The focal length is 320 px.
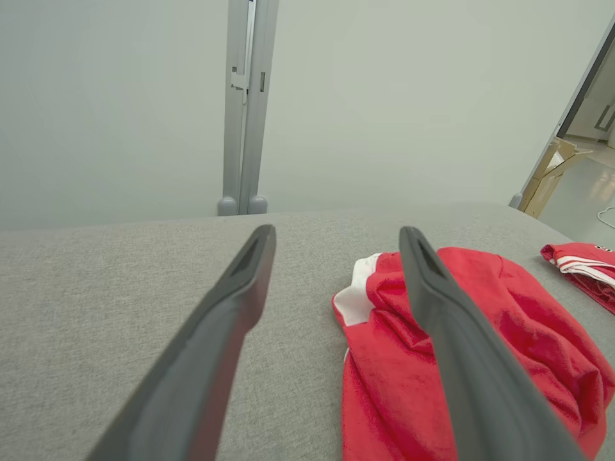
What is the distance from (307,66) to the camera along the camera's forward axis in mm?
591

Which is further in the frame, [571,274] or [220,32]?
[220,32]

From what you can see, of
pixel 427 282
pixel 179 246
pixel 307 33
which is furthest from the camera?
pixel 307 33

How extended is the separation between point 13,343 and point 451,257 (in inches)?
11.85

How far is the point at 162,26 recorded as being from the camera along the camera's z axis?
0.480 metres

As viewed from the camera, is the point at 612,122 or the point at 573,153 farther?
the point at 612,122

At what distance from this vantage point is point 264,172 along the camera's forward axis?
0.686m

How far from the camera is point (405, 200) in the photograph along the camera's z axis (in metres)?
0.892

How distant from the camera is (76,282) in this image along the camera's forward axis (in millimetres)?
264

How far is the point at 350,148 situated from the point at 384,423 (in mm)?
625

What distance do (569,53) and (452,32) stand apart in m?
0.458

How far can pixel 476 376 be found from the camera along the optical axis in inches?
2.34

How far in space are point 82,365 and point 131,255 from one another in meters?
0.118

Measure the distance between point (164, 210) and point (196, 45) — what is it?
319mm

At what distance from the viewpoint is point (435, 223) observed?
46.9 centimetres

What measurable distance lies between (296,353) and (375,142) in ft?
2.028

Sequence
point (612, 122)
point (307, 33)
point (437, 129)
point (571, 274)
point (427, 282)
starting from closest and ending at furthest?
point (427, 282), point (571, 274), point (307, 33), point (437, 129), point (612, 122)

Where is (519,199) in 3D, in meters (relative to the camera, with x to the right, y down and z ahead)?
(0.782, -0.115, 1.097)

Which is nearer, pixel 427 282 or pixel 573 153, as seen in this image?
pixel 427 282

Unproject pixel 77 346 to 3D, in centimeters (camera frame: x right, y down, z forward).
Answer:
(-15.4, 7.8, 21.5)

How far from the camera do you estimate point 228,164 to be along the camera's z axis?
2.123ft

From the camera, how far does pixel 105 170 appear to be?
0.570 metres

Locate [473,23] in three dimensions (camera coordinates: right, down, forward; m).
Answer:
(0.375, -0.470, 0.658)
